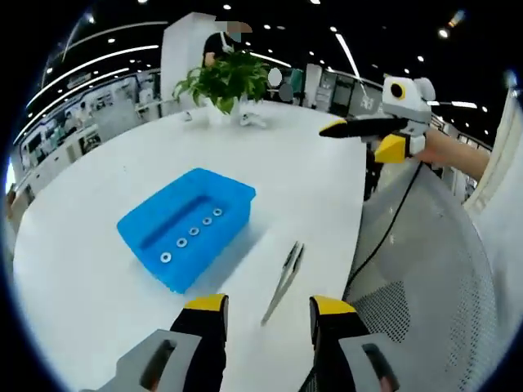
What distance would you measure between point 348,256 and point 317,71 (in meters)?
5.847

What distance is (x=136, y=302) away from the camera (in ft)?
0.462

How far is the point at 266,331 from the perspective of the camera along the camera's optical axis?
5.93 inches

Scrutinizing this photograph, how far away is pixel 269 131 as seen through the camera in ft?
2.078

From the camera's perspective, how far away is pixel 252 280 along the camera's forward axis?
0.640ft

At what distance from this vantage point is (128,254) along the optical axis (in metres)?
0.183

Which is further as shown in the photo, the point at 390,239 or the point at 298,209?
the point at 298,209

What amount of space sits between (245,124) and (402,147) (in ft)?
2.131

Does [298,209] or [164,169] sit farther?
[164,169]

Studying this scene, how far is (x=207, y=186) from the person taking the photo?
27.4cm

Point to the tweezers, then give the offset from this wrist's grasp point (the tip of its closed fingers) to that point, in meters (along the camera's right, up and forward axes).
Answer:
[283,281], offset (0.011, -0.025, 0.082)

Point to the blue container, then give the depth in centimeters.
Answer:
(207,262), 19.7 centimeters

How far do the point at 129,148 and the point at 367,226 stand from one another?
2.563ft

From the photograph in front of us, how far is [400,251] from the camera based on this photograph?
0.651 feet

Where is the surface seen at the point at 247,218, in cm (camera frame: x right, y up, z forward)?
(-3.6, -0.9, 25.5)

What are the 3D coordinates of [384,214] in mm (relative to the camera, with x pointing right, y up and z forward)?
(212, -3, 275)

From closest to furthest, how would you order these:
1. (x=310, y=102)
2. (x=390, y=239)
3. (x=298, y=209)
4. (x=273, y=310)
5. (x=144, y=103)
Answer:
(x=273, y=310) → (x=390, y=239) → (x=298, y=209) → (x=144, y=103) → (x=310, y=102)

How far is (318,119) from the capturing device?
100.0cm

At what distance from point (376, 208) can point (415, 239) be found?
127 millimetres
